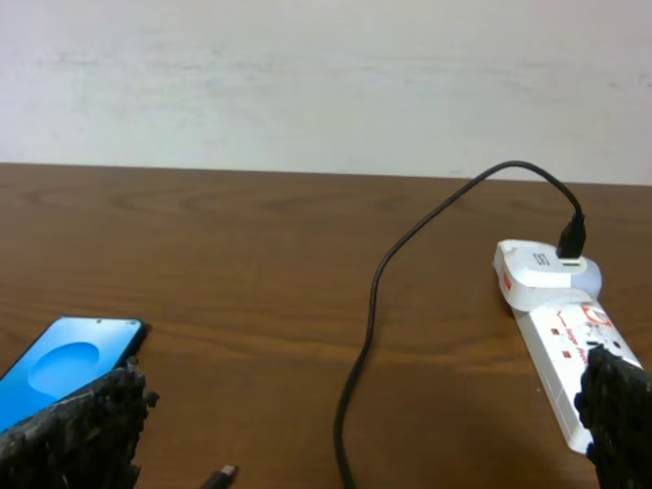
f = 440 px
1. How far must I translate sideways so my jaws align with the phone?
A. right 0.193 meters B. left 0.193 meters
B
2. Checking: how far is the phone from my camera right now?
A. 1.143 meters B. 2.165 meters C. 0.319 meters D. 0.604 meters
C
